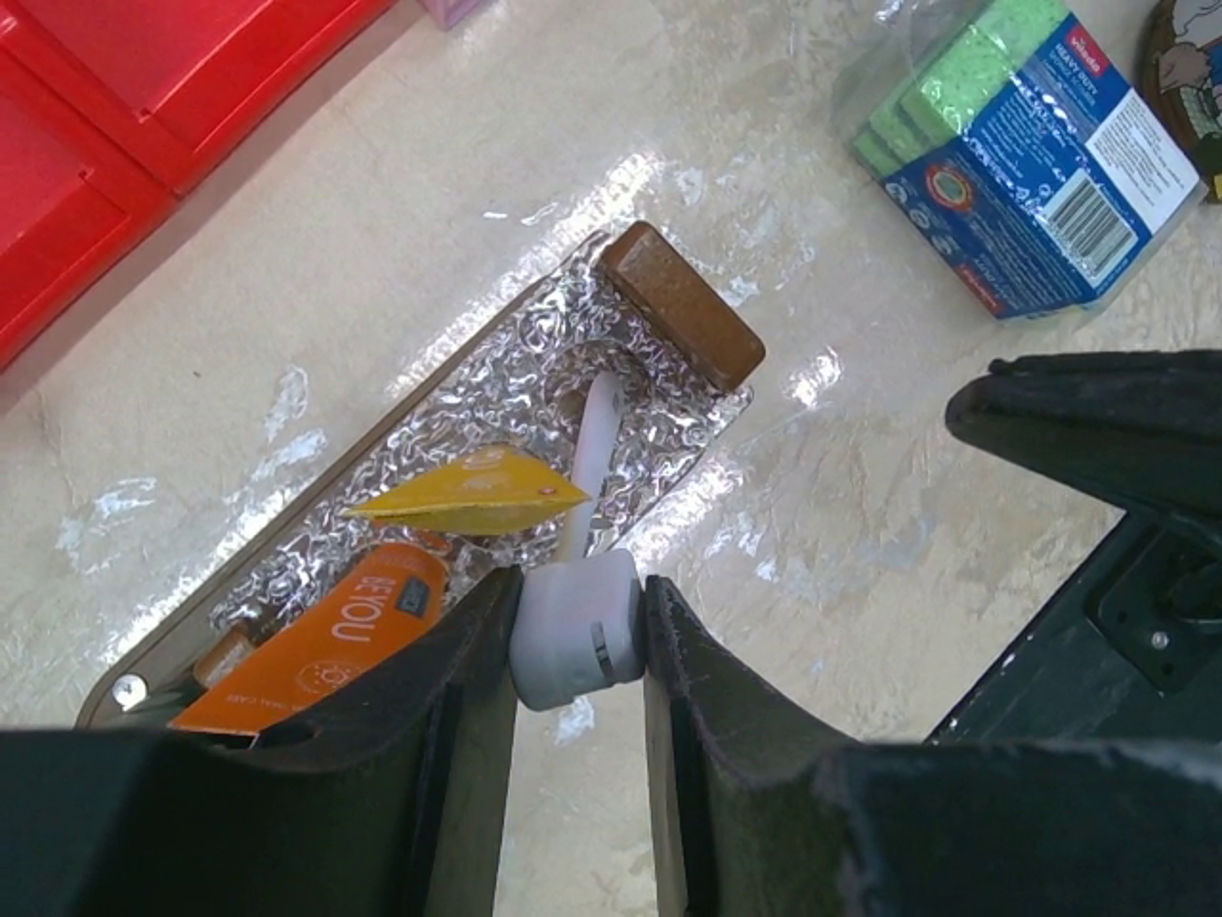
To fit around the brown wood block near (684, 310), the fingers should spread 21 mm.
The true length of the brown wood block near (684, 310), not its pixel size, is 58 mm.
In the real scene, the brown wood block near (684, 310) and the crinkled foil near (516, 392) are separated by 58 mm, point to point.
